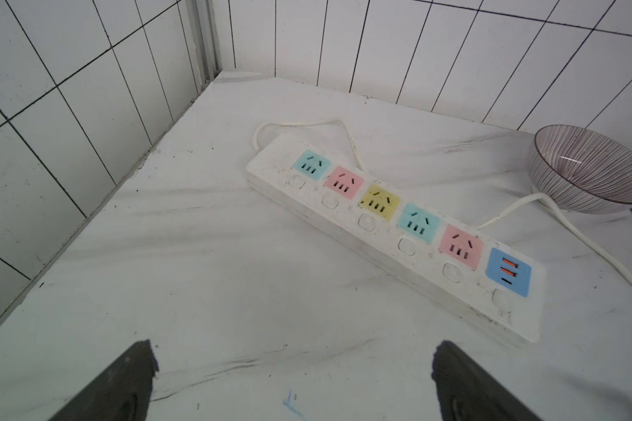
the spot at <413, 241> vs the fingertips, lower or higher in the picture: Higher.
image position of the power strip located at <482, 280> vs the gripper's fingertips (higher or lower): Higher.
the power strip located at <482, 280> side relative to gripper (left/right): Right.
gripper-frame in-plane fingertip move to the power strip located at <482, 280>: Right by 17.0 cm; down by 8.8 cm.
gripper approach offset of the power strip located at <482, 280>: 12.8 cm.
